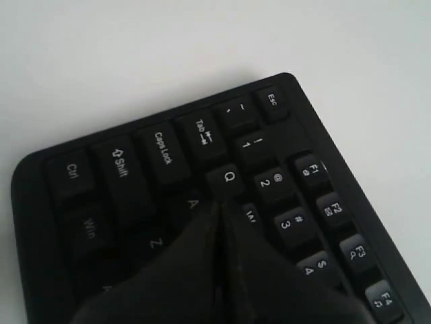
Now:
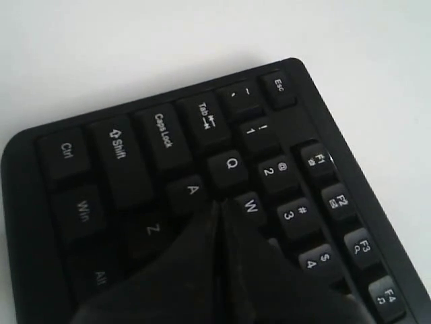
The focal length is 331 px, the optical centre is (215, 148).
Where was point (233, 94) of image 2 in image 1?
[228, 110]
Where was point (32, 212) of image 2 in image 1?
[41, 231]
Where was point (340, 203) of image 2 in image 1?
[335, 211]
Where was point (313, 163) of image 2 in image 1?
[307, 173]
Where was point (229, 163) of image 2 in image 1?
[227, 176]
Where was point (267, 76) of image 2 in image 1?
[260, 91]
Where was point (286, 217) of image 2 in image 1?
[283, 226]
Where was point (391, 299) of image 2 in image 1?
[388, 302]
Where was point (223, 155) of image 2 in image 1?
[220, 169]
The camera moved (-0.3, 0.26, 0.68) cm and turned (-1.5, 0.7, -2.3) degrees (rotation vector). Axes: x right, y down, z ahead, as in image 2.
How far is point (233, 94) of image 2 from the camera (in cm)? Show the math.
Match in image 1: (228, 110)
Lens distortion: small
With the camera's turn undone = (228, 110) rotated by (1.5, -0.7, 2.3) degrees = (226, 102)
Disparity in y = 102 - 94 = 8 px, too small to triangulate
Estimated depth ≈ 14.8 cm
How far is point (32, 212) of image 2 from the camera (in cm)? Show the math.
Match in image 1: (41, 231)
Lens distortion: small
With the camera's turn undone = (41, 231) rotated by (1.5, -0.7, 2.3) degrees = (34, 215)
Disparity in y = 215 - 212 = 3 px, too small to triangulate
Estimated depth ≈ 12.4 cm
